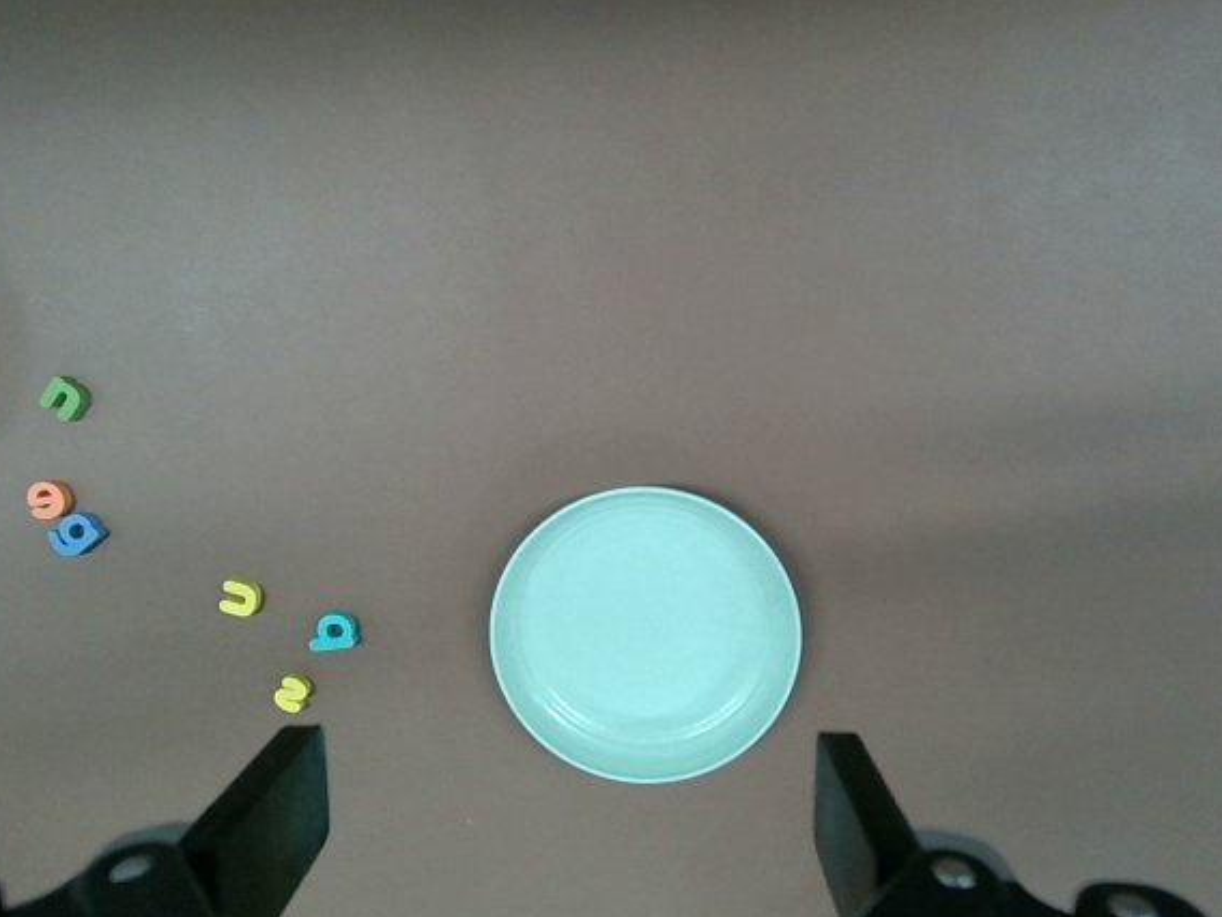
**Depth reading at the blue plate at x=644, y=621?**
Around 54.6 cm

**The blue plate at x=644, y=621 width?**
Around 19.7 cm

